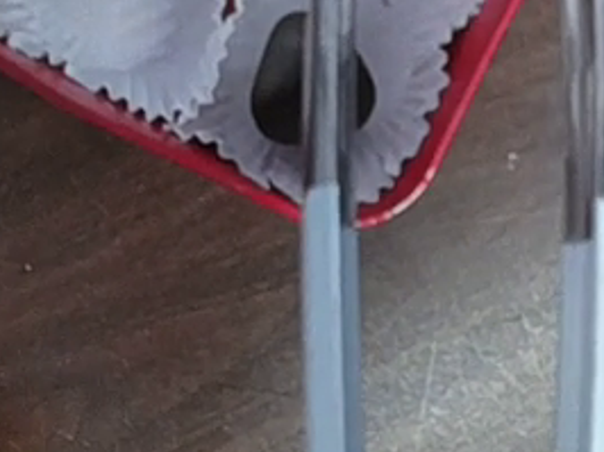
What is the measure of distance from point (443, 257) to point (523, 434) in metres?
0.068

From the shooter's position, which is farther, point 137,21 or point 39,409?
point 39,409

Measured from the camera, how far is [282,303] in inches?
8.81

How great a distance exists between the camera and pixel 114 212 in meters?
0.215

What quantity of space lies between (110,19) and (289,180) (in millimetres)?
65

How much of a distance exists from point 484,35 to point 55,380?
159mm

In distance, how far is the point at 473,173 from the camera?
22.0 centimetres

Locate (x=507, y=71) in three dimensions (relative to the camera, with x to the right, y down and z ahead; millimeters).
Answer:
(60, -45, 215)

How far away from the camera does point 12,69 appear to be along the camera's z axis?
160 mm

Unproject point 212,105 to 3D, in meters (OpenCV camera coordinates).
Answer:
(-0.023, -0.030, 0.189)

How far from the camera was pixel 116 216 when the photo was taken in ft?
0.708

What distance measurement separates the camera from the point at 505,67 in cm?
21.4

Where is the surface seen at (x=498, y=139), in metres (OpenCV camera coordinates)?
(0.058, -0.025, 0.218)

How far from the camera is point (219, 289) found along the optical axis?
0.728 ft

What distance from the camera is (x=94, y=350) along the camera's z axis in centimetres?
22.3

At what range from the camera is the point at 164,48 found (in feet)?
0.643

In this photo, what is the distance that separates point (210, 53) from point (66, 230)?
70 mm

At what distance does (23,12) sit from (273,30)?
64 millimetres

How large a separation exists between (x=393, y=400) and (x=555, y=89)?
4.23 inches
